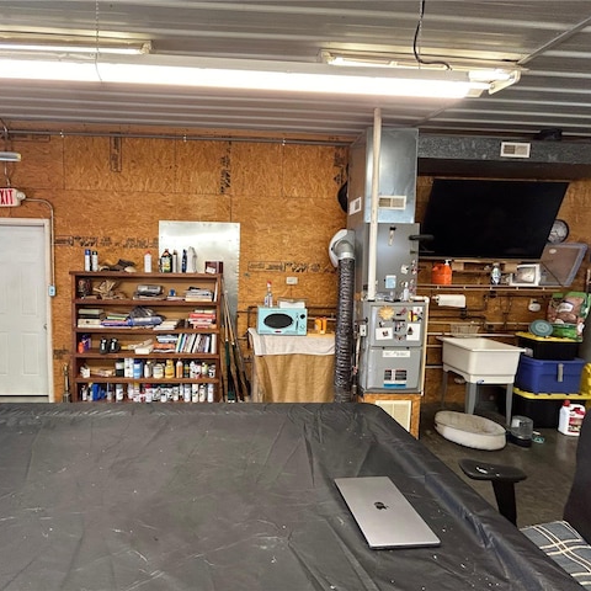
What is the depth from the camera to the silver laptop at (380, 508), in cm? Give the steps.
Opposite edges: (335, 479), (439, 544)
Actual span across the view ≈ 39.3 cm
Span in pixels = sqrt((439 - 335)^2 + (544 - 479)^2) = 123 px
Focal length ≈ 380 px
Distance = focal length * actual span / span in pixels = 380 * 39.3 / 123 = 121.4 cm
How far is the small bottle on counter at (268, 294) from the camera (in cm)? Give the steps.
Opposite edges: (269, 280), (268, 307)
Actual span across the view ≈ 29.5 cm
Span in pixels = sqrt((269 - 268)^2 + (307 - 280)^2) = 27 px
Distance = focal length * actual span / span in pixels = 380 * 29.5 / 27 = 415.2 cm
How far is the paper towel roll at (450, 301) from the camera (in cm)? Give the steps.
Opposite edges: (435, 301), (466, 301)
Actual span across the view ≈ 35.1 cm
Span in pixels = 466 - 435 = 31 px
Distance = focal length * actual span / span in pixels = 380 * 35.1 / 31 = 430.3 cm
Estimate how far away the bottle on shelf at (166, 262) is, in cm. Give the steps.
Opposite edges: (165, 248), (165, 273)
Actual span across the view ≈ 26.4 cm
Span in pixels = 273 - 248 = 25 px
Distance = focal length * actual span / span in pixels = 380 * 26.4 / 25 = 401.3 cm
